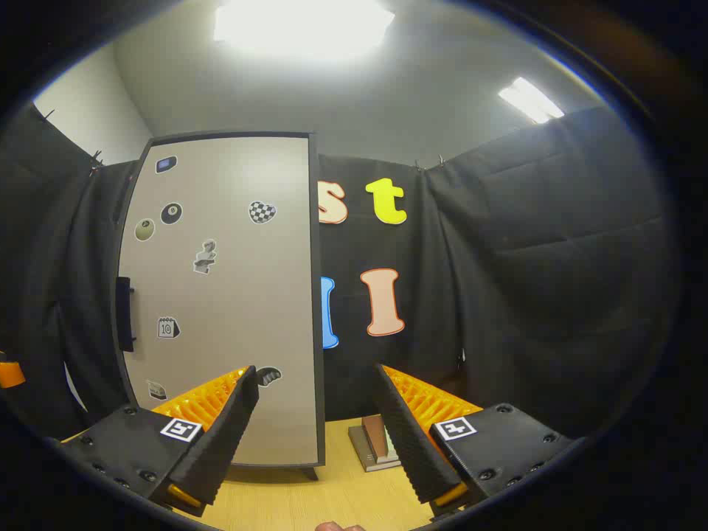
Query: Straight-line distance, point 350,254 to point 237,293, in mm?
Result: about 823 millimetres
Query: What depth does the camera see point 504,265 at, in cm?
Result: about 70.1 centimetres
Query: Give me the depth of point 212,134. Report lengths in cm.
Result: about 36.6 centimetres
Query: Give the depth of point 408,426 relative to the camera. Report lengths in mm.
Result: about 79 millimetres
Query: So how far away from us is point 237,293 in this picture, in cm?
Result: about 33.6 centimetres
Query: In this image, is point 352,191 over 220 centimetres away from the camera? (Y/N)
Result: N
